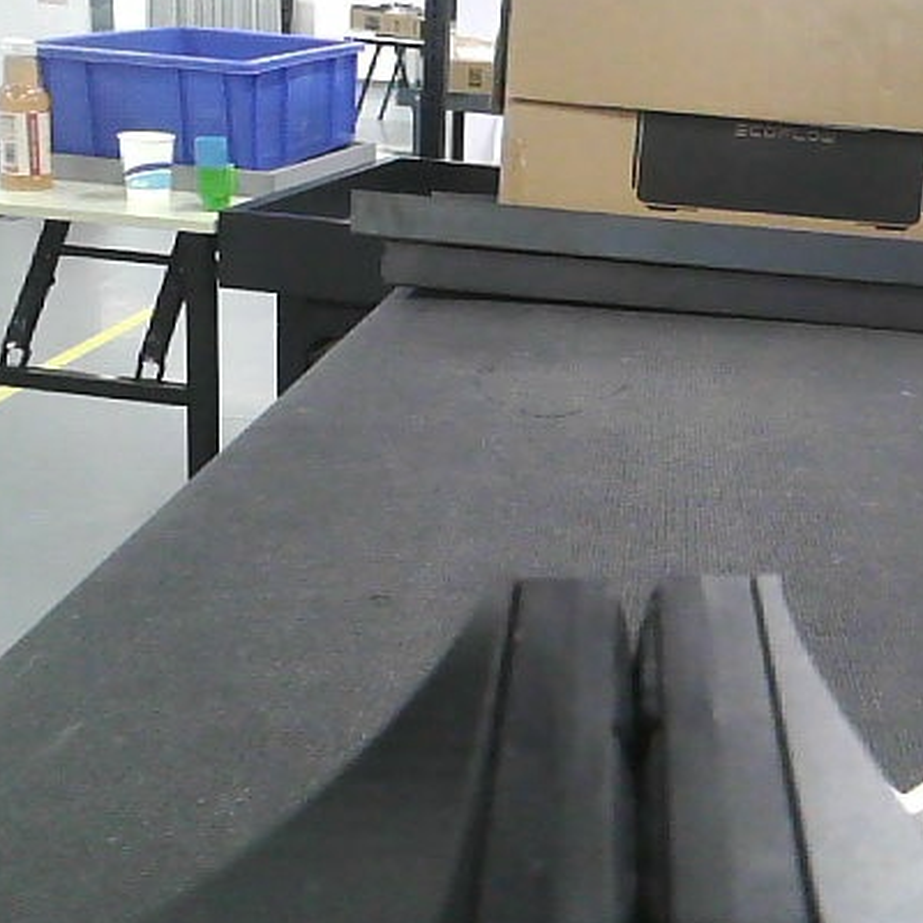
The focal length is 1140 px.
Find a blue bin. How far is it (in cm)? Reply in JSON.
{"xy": [273, 91], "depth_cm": 159.1}
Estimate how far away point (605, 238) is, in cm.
94.4
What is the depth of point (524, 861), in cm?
7.5
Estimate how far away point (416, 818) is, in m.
0.077
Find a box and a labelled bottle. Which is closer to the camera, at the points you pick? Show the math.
Box: pixel (698, 88), depth ≈ 94.3 cm
Labelled bottle: pixel (26, 169), depth ≈ 147.0 cm
Compare the depths: 94.3 < 147.0
Answer: box
